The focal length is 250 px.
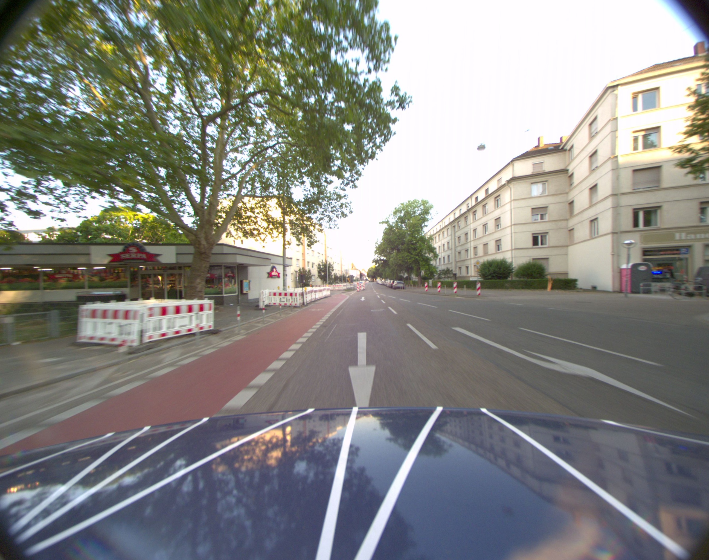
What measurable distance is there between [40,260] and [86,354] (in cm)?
1305

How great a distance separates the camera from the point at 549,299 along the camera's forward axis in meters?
17.2

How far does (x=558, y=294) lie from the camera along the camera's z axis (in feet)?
64.3

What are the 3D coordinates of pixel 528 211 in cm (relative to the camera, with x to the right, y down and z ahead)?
(2057, -851, 2972)

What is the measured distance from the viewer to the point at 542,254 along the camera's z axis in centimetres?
2921

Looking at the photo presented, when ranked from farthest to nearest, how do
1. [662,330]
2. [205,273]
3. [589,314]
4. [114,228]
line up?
[114,228], [205,273], [589,314], [662,330]

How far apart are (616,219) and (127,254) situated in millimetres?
34462

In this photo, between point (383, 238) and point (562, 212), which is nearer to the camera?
point (562, 212)

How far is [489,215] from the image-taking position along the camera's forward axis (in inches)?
1444

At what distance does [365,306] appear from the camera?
16.0 metres

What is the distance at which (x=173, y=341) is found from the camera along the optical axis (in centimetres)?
728

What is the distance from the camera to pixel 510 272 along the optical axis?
2808 centimetres

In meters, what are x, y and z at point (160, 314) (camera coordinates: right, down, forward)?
(-5.30, 0.85, 6.77)

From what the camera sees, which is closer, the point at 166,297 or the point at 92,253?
the point at 92,253

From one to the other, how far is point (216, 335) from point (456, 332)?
779 centimetres

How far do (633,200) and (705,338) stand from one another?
1992 cm

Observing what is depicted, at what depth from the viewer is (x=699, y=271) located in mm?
16295

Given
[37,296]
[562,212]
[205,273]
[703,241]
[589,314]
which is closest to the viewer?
[589,314]

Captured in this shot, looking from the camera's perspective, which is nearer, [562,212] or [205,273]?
[205,273]

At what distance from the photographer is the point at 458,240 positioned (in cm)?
4959

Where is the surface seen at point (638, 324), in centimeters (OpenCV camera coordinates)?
(916, 136, 806)

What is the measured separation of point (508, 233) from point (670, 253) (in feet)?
46.2

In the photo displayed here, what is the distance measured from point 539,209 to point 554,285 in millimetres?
11931
